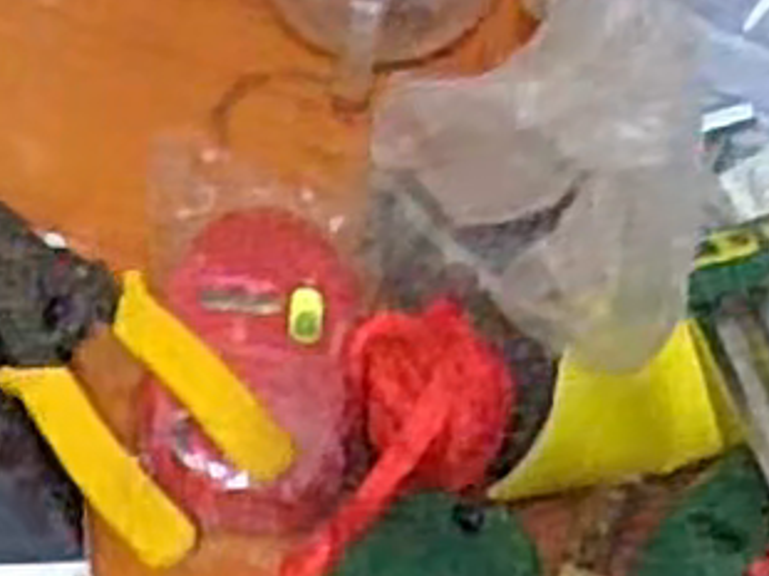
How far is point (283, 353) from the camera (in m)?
0.552
